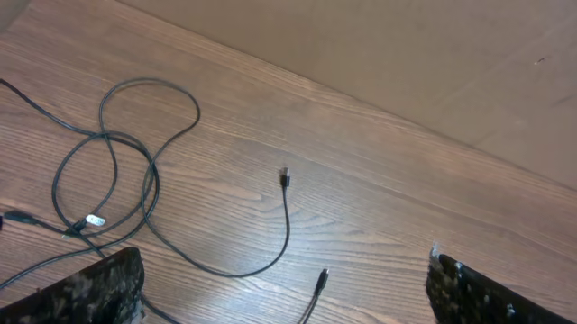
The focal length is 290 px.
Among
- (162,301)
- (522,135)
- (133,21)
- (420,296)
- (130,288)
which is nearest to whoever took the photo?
(130,288)

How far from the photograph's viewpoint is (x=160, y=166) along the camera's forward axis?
455 millimetres

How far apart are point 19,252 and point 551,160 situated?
934mm

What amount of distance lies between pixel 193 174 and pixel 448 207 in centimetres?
47.8

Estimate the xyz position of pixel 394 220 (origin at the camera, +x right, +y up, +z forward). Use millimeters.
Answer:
(190, -104, 528)

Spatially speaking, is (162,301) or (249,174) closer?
(162,301)

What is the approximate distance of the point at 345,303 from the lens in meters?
0.458

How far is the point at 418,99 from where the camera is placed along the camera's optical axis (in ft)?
1.816

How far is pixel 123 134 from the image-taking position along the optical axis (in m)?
0.457

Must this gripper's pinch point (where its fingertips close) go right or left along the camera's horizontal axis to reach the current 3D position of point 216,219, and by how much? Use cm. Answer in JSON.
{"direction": "left", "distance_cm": 11.1}

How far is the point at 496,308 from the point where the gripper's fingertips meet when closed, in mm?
56

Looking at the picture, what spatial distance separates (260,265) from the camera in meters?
0.445

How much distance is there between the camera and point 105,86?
0.475m

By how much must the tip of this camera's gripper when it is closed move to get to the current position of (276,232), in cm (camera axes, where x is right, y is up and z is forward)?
(-2.0, -7.8, 37.2)

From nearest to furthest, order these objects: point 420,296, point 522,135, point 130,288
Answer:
point 130,288 → point 420,296 → point 522,135

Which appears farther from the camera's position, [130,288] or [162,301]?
[162,301]

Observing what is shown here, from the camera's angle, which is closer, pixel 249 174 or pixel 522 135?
pixel 249 174

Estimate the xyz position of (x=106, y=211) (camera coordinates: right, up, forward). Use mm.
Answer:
(-261, -71, 416)

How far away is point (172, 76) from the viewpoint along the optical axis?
51.0 cm

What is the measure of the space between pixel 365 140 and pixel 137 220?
416mm

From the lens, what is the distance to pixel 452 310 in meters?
0.083

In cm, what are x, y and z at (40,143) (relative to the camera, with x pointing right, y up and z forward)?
(-36.4, 2.8, 42.3)

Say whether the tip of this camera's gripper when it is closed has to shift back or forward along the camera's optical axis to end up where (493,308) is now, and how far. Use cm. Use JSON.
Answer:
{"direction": "back", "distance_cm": 2.9}

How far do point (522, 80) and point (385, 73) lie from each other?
0.208 m

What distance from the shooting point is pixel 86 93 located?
46.4 cm

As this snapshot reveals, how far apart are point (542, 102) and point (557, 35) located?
139 mm

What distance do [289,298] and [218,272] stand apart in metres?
0.114
